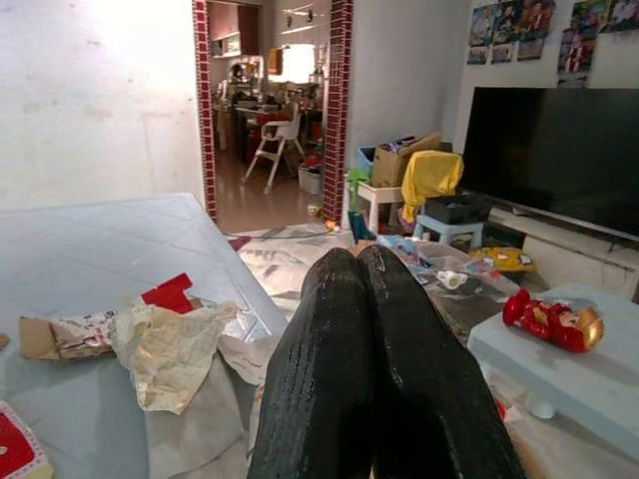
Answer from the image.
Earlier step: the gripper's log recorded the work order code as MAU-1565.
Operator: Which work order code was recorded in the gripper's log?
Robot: MAU-1565
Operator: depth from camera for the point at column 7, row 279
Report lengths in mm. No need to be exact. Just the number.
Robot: 544
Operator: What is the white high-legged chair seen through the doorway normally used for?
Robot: Seating a small child at mealtimes
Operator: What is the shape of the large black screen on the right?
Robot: Rectangular
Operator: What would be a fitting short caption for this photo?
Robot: Gripper in a cluttered living room
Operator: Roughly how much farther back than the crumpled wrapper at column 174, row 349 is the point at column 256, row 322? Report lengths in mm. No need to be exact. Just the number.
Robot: 113
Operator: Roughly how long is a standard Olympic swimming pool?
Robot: A standard Olympic swimming pool is about 50 metres long.
